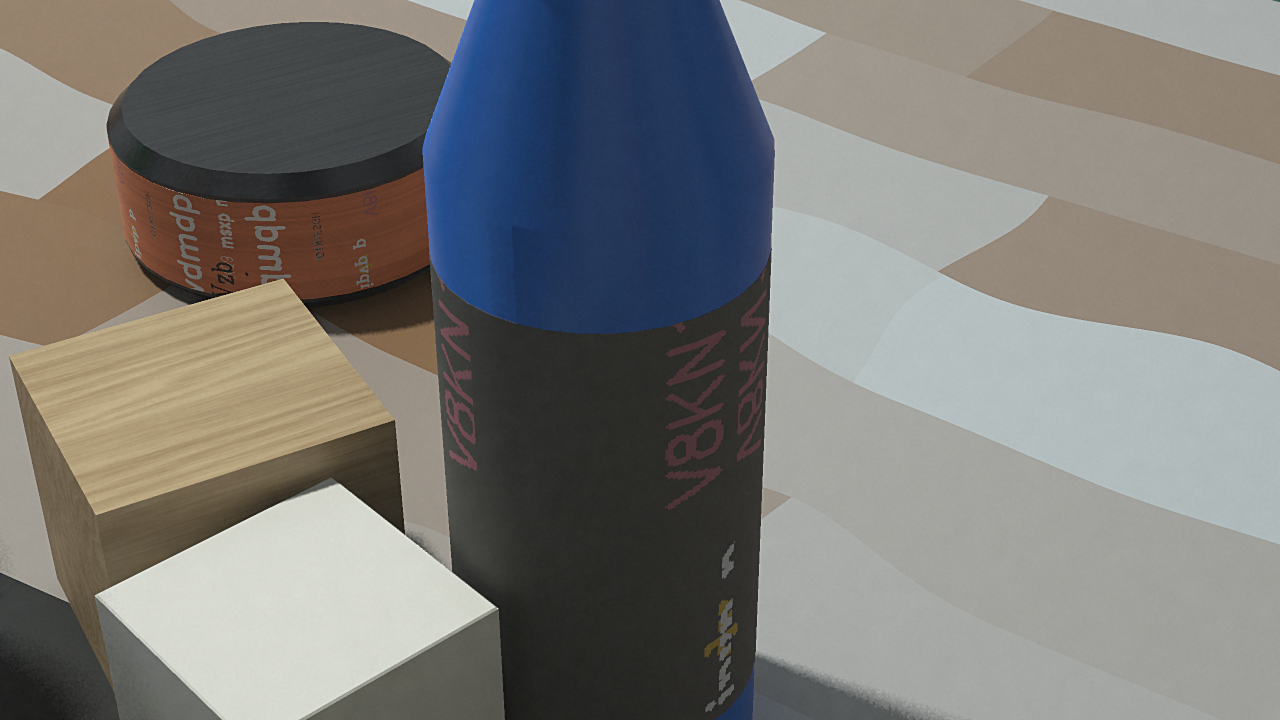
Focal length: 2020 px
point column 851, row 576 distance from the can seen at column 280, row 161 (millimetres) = 158
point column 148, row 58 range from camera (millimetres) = 564
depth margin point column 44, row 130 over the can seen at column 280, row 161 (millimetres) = 86
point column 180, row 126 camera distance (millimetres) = 456
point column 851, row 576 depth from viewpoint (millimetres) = 381
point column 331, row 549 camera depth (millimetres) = 319
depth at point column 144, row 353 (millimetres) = 352
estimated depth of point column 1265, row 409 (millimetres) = 425
